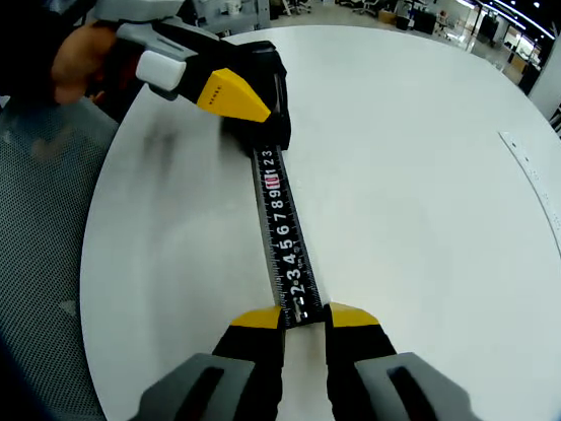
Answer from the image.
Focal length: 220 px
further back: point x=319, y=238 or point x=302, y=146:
Point x=302, y=146.
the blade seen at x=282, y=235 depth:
5.3 in.
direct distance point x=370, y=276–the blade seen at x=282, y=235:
2.6 in.
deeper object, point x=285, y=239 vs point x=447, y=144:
Point x=447, y=144.
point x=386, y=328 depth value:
4.5 in.
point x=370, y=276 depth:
5.2 in.
